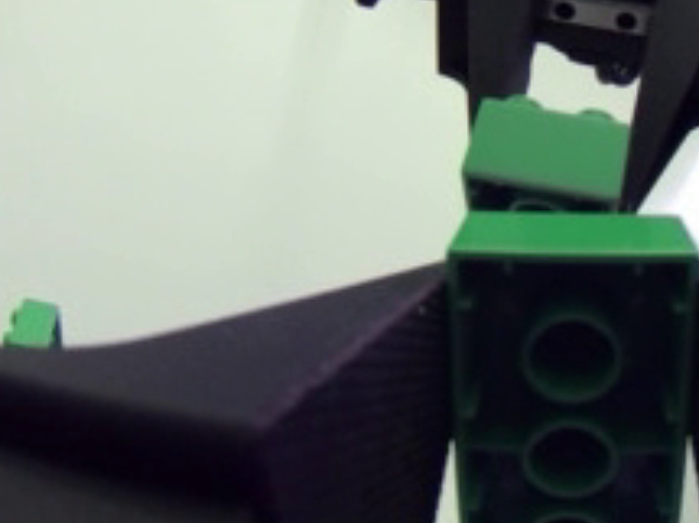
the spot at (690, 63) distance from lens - 17cm
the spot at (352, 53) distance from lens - 76cm
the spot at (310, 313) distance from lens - 8cm
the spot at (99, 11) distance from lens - 70cm
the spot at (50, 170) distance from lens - 48cm
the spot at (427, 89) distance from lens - 74cm
